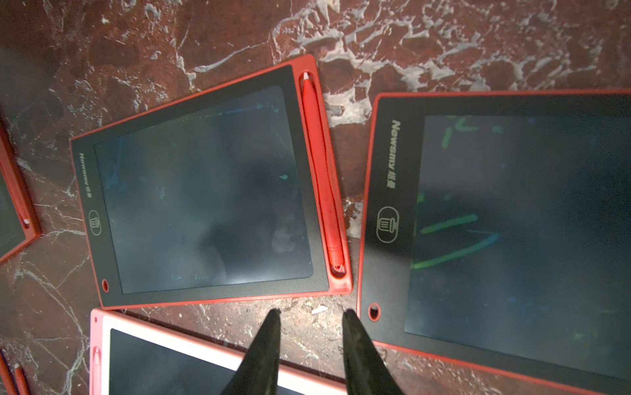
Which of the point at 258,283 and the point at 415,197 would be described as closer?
the point at 415,197

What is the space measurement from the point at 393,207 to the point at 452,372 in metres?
0.10

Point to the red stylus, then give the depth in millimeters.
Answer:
(321, 171), 143 millimeters

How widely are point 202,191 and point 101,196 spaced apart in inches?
3.98

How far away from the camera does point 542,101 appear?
113mm

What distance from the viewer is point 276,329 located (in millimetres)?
84

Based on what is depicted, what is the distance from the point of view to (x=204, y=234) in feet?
0.55

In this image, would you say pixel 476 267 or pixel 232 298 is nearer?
pixel 476 267

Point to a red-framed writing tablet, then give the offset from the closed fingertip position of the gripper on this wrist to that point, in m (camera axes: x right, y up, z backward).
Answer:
(205, 184), offset (-0.078, 0.058, -0.069)

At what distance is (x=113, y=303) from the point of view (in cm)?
19.4

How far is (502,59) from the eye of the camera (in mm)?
118

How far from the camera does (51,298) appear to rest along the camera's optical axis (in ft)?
0.72

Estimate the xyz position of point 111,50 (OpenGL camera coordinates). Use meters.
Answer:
(-0.163, 0.109, -0.181)

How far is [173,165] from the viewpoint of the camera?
17.0 centimetres

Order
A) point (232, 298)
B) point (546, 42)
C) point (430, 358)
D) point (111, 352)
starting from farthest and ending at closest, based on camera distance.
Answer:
point (111, 352) > point (232, 298) > point (430, 358) > point (546, 42)

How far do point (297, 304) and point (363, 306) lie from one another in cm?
4.6

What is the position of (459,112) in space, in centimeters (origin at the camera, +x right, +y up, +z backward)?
(8.2, 4.2, -12.1)

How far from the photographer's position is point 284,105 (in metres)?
0.15

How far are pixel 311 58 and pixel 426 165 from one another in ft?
0.30
